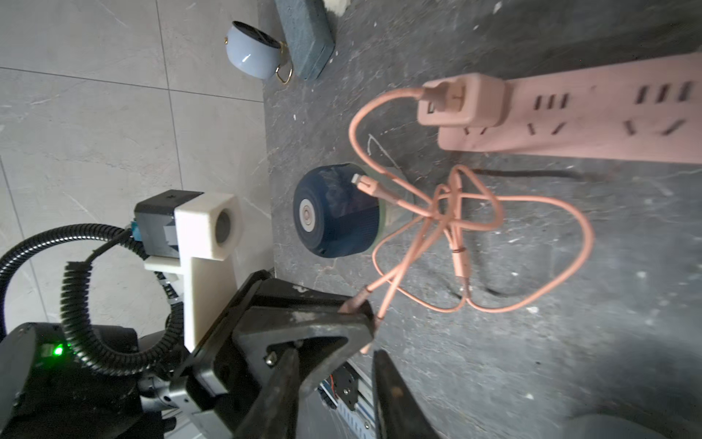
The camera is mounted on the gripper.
is the navy grinder over 2 inches wide
(Y/N)
Y.
i need the depth for the navy grinder
(in inches) Roughly is fine.
About 8 inches.
